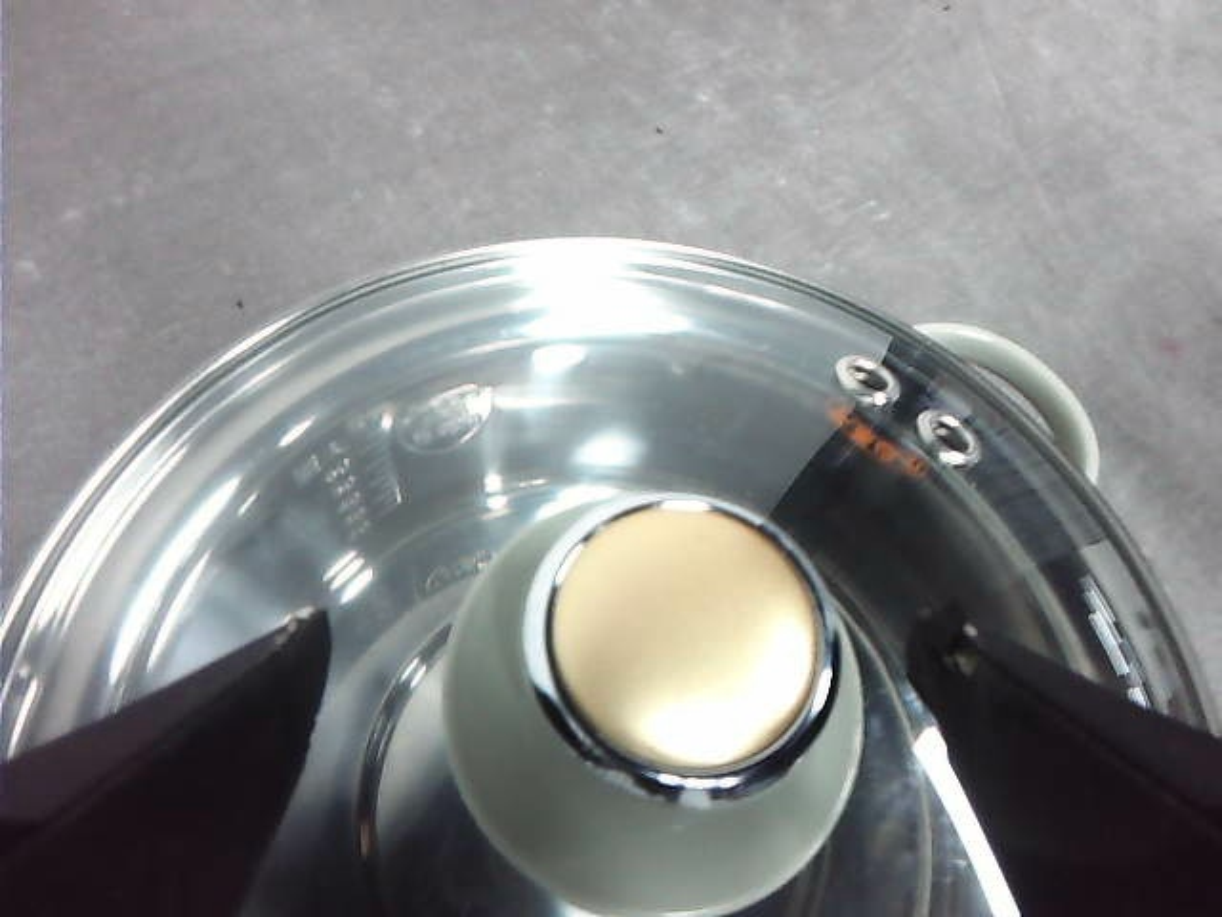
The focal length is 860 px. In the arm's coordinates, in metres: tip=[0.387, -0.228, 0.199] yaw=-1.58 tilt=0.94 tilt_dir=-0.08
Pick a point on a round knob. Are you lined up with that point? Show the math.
Round knob: pixel (661, 715)
Spot straight below the gripper: (624, 634)
Gap right in the image ≈ 0.005 m
Gap up in the image ≈ -0.014 m
Image right, in the arm's axes = (cos(yaw), sin(yaw)) = (cos(-1.58), sin(-1.58)) = (-0.009, -1.000)
Image up, in the arm's axes = (-sin(yaw), cos(yaw)) = (1.000, -0.009)
Move = gap right · image right + gap up · image up = 0.005 · (-0.009, -1.000) + (-0.014) · (1.000, -0.009) = (-0.014, -0.005) m
Goal = tip + move = (0.387, -0.228) + (-0.014, -0.005) = (0.373, -0.233) m
Length of the move = √((-0.014)² + (-0.005)²) = 0.015 m
Lined up (within 0.02 m)? 0.015 < 0.02, so yes
